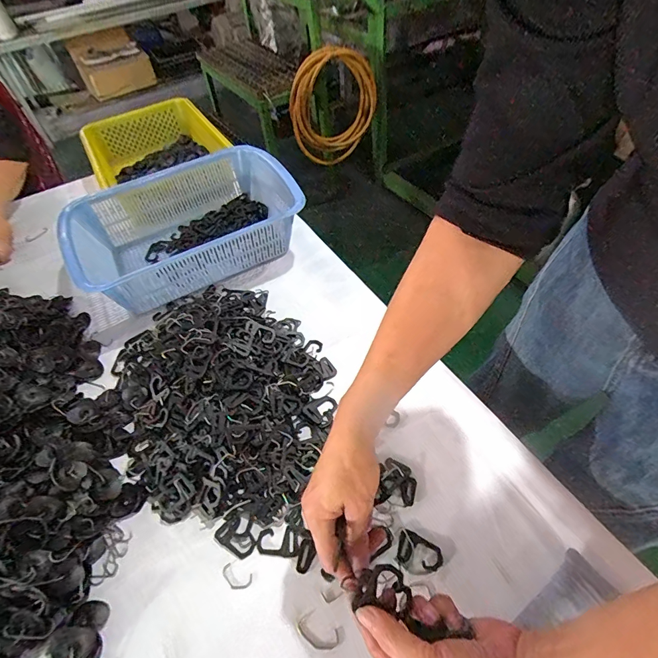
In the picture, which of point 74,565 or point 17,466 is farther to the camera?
point 17,466

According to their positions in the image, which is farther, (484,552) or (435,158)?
(435,158)

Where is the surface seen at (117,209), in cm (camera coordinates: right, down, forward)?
(-38.0, -21.4, 70.7)

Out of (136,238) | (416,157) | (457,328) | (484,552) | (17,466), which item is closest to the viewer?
(457,328)

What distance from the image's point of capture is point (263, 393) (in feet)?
1.597

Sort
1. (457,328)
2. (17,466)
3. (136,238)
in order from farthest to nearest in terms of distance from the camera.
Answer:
(136,238), (17,466), (457,328)

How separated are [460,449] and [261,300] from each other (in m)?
0.360

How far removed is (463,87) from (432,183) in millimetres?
463

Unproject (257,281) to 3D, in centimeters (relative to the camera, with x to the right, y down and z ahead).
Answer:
(-11.9, -7.9, 65.6)

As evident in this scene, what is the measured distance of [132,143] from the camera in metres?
0.968

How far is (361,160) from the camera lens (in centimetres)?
189.6

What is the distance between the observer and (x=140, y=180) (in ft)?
2.360

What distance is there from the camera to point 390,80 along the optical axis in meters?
1.735

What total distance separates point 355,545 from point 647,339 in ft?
0.987

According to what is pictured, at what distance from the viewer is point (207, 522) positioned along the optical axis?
42.0 cm

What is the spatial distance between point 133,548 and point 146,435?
125 mm

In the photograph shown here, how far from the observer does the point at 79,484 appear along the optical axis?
1.440 feet

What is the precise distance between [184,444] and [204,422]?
0.107 ft

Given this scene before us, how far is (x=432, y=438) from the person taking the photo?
466mm

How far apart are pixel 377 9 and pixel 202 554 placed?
6.204 ft

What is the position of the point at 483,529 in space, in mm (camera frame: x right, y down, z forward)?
(159, 205, 403)

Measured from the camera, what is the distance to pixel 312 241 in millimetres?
710
